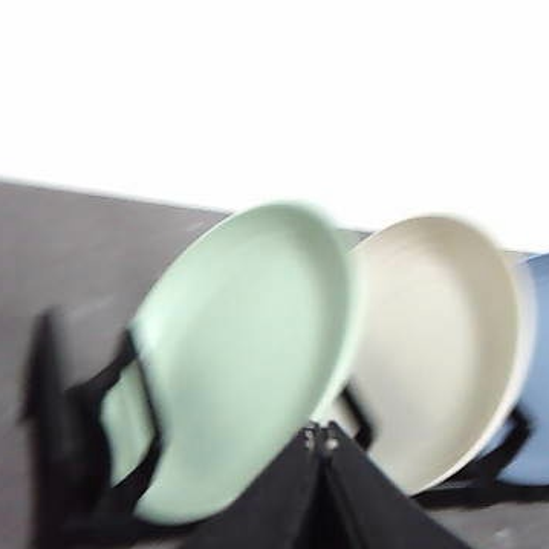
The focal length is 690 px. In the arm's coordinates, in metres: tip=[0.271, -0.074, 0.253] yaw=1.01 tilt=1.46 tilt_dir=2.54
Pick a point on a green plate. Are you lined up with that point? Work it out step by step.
Green plate: pixel (250, 352)
Spot straight below the gripper: below the picture
Gap right in the picture ≈ 0.002 m
Gap up in the picture ≈ 0.270 m
Picture right, in the arm's axes = (cos(yaw), sin(yaw)) = (cos(1.01), sin(1.01)) = (0.532, 0.847)
Picture up, in the arm's axes = (-sin(yaw), cos(yaw)) = (-0.847, 0.532)
Move = gap right × picture right + gap up × picture up = 0.002 × (0.532, 0.847) + 0.270 × (-0.847, 0.532) = (-0.228, 0.145) m
New position = tip + move = (0.271, -0.074) + (-0.228, 0.145) = (0.043, 0.071) m
Length of the move = √((-0.228)² + 0.145²) = 0.270 m
Lined up (within 0.02 m)? 0.270 ≥ 0.02, so no
